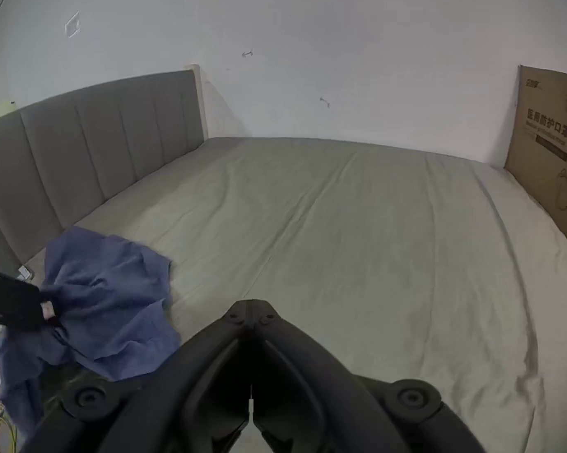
(1) Tell me which of the spot at pixel 85,49 and the spot at pixel 119,143 is more distant from the lens. Return JSON.
Solution: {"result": "spot at pixel 85,49"}
(2) Give me the direct distance from the spot at pixel 85,49 to the spot at pixel 127,58. (in cm) Return JSON.
Solution: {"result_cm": 50}
(3) What is the distance between the camera and the spot at pixel 254,89? (in cm) Return JSON.
Solution: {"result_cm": 91}
(4) Depth to the spot at pixel 52,170, please. (in cm) Return JSON.
Solution: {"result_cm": 38}
(5) Which is the far one, the spot at pixel 424,42 or the spot at pixel 127,58? Return JSON.
Solution: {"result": "spot at pixel 127,58"}
(6) For this image, determine the depth of the spot at pixel 295,91. (in cm) Return JSON.
Solution: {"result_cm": 88}
(7) Please give distance of the spot at pixel 254,89 from the spot at pixel 52,170. (in cm) Return JSON.
Solution: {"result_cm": 85}
